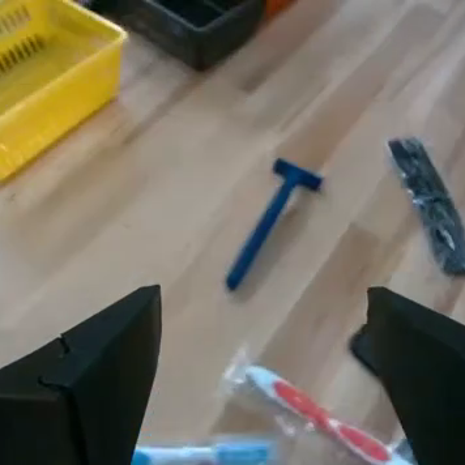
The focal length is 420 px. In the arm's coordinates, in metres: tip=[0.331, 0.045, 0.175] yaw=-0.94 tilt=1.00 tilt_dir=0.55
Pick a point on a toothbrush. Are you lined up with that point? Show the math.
Toothbrush: at (359, 443)
Where the gripper would land if lowered vertically: (211, 442)
Gap right in the picture ≈ 0.080 m
Gap up in the picture ≈ 0.000 m
Picture right, in the arm's axes = (cos(yaw), sin(yaw)) = (cos(-0.94), sin(-0.94)) = (0.590, -0.808)
Picture up, in the arm's axes = (-sin(yaw), cos(yaw)) = (0.808, 0.590)
Move = gap right · picture right + gap up · picture up = 0.080 · (0.590, -0.808) + 0.000 · (0.808, 0.590) = (0.047, -0.065) m
Target = tip + move = (0.331, 0.045) + (0.047, -0.065) = (0.378, -0.020) m
Distance to move = √(0.047² + (-0.065)²) = 0.080 m
Lined up (within 0.02 m)? 0.080 ≥ 0.02, so no
